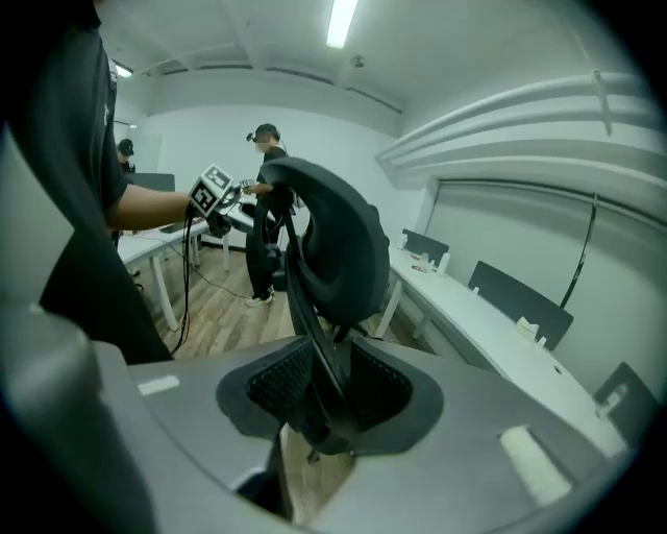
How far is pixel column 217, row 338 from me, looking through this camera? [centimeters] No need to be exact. 101 centimeters
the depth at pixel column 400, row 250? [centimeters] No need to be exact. 177 centimeters
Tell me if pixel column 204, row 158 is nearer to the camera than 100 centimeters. no
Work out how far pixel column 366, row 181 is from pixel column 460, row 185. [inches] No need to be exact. 54 inches
